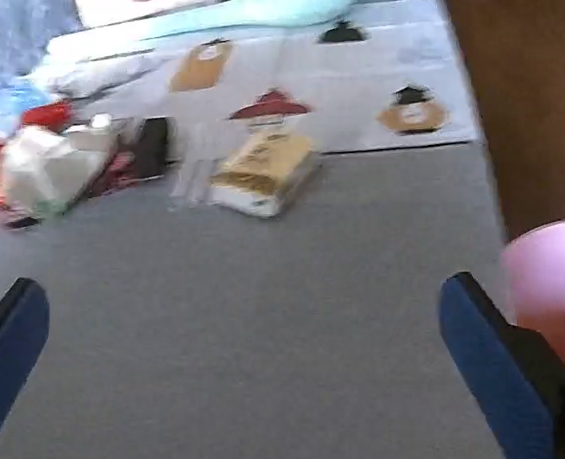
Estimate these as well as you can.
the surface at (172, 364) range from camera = 28 centimeters.
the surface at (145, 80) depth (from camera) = 53 centimeters.
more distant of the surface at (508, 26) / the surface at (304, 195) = The surface at (508, 26).
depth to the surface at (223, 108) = 46 centimeters.
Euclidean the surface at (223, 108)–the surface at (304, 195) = 15 centimeters.
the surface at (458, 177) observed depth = 34 centimeters.
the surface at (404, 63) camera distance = 46 centimeters.
